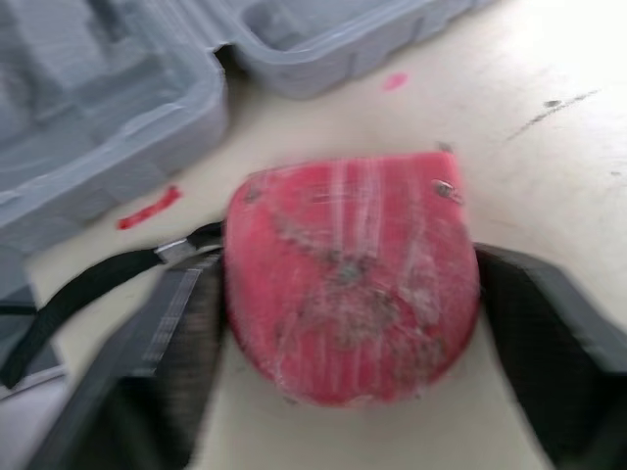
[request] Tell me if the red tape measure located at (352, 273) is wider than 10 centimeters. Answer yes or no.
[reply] No.
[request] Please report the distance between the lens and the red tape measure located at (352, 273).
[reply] 82 millimeters or so.
